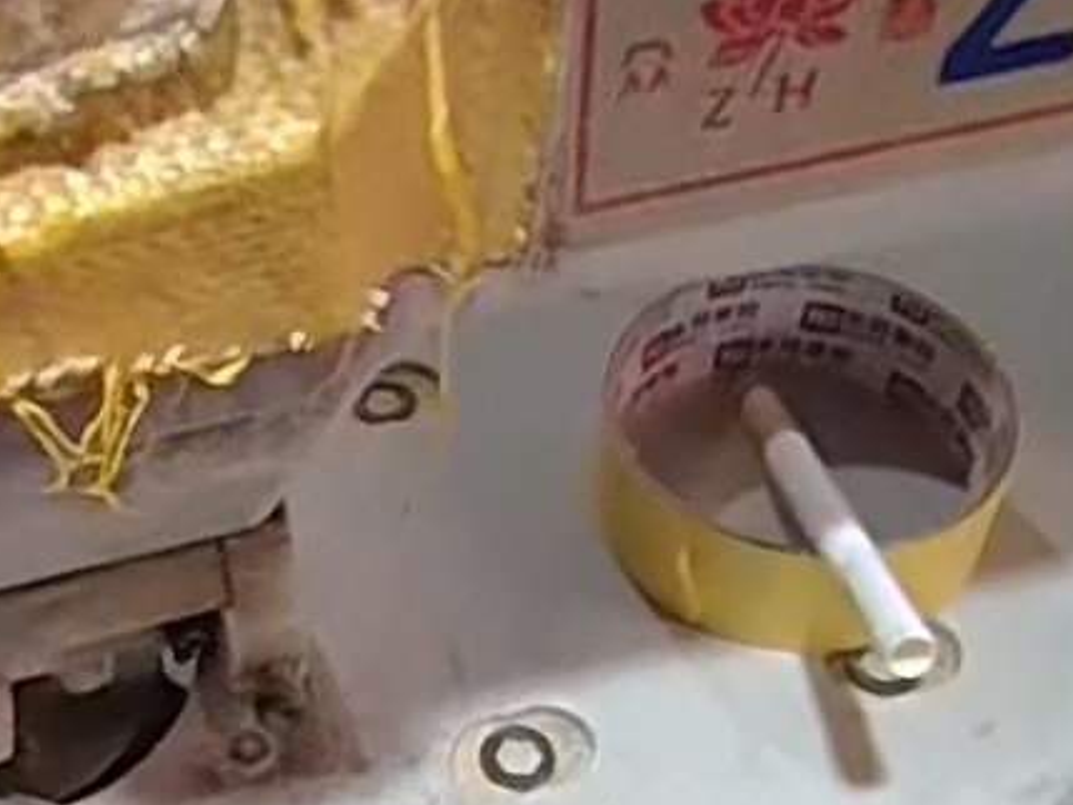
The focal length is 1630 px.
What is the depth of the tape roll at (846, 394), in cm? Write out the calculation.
Edge pixels: (596, 446), (1020, 446)
Physical size: about 8.7 cm
Size in pixels = 1020 - 596 = 424 px
Distance = focal length * physical size / size in pixels = 1630 * 8.7 / 424 = 33.4 cm
